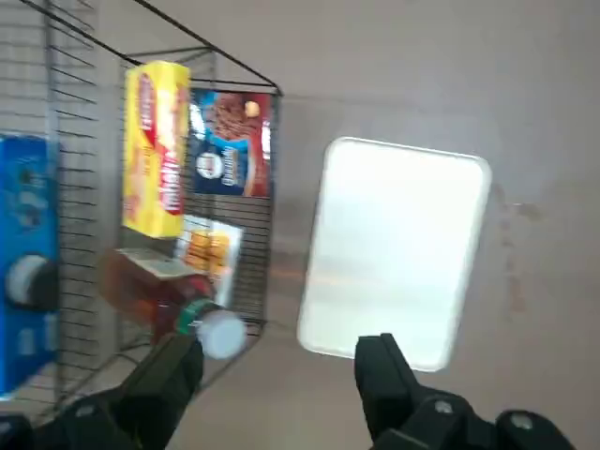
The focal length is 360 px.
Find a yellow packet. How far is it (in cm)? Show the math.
Position in the image: (157, 102)
Opposite edges: (153, 236), (158, 61)
Size in pixels = √((158 - 153)² + (236 - 61)²) = 175 px
Physical size ≈ 19.4 cm
Distance = focal length × physical size / size in pixels = 360 × 19.4 / 175 = 39.9 cm
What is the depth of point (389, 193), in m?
0.604
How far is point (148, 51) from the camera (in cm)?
60.1
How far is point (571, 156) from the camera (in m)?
0.578
